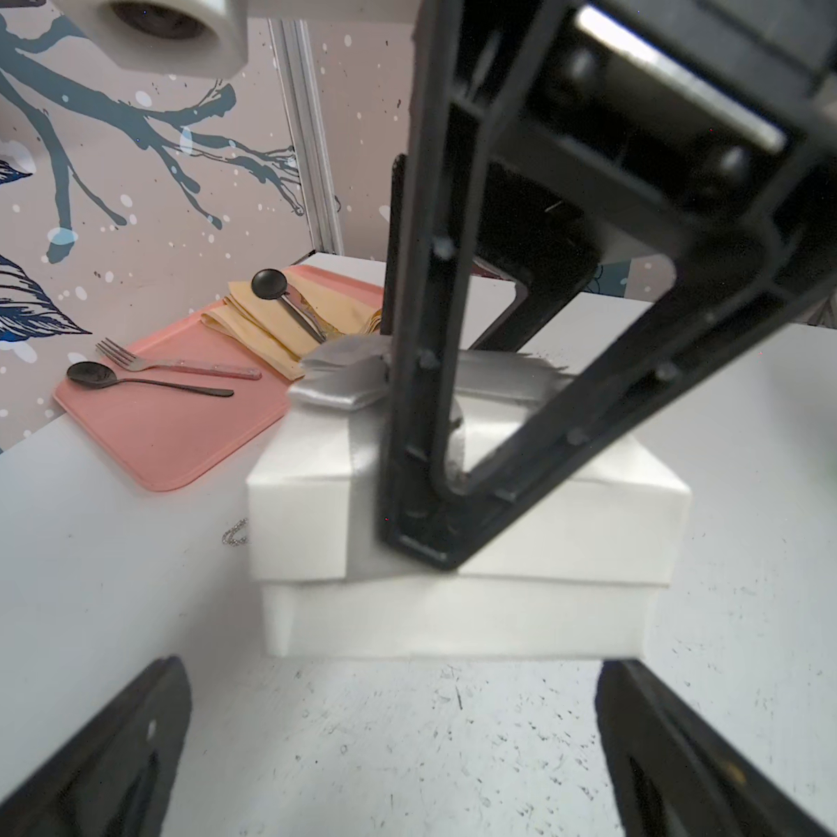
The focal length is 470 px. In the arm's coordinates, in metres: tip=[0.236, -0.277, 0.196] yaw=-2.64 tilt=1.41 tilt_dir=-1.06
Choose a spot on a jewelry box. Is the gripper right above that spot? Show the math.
Jewelry box: at (305, 521)
Going straight down, the gripper lands at: (392, 675)
Gap right in the image ≈ -0.010 m
Gap up in the image ≈ 0.003 m
Image right, in the arm's axes = (cos(yaw), sin(yaw)) = (cos(-2.64), sin(-2.64)) = (-0.877, -0.481)
Image up, in the arm's axes = (-sin(yaw), cos(yaw)) = (0.481, -0.877)
Move = gap right × image right + gap up × image up = -0.010 × (-0.877, -0.481) + 0.003 × (0.481, -0.877) = (0.010, 0.002) m
New position = tip + move = (0.236, -0.277) + (0.010, 0.002) = (0.246, -0.275) m
Distance to move = √(0.010² + 0.002²) = 0.010 m
Lined up (within 0.02 m)? 0.010 < 0.02, so yes
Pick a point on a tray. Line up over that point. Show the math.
Tray: at (172, 427)
Going straight down, the gripper lands at: (392, 675)
Gap right in the image ≈ -0.241 m
Gap up in the image ≈ 0.328 m
Image right, in the arm's axes = (cos(yaw), sin(yaw)) = (cos(-2.64), sin(-2.64)) = (-0.877, -0.481)
Image up, in the arm's axes = (-sin(yaw), cos(yaw)) = (0.481, -0.877)
Move = gap right × image right + gap up × image up = -0.241 × (-0.877, -0.481) + 0.328 × (0.481, -0.877) = (0.369, -0.172) m
New position = tip + move = (0.236, -0.277) + (0.369, -0.172) = (0.605, -0.449) m
Distance to move = √(0.369² + (-0.172)²) = 0.407 m
Lined up already (within 0.02 m)? 0.407 ≥ 0.02, so no
